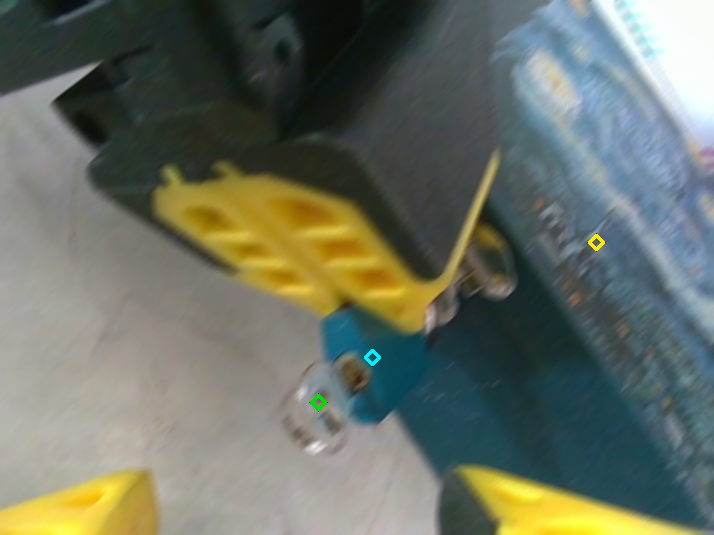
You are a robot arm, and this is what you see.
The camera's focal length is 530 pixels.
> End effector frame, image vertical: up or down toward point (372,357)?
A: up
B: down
A
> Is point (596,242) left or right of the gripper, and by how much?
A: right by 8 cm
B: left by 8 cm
A
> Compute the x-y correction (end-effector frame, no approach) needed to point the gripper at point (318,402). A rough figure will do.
right by 0 cm, up by 1 cm
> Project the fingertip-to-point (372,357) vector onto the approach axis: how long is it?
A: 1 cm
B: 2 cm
B
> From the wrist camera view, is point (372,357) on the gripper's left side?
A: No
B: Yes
A
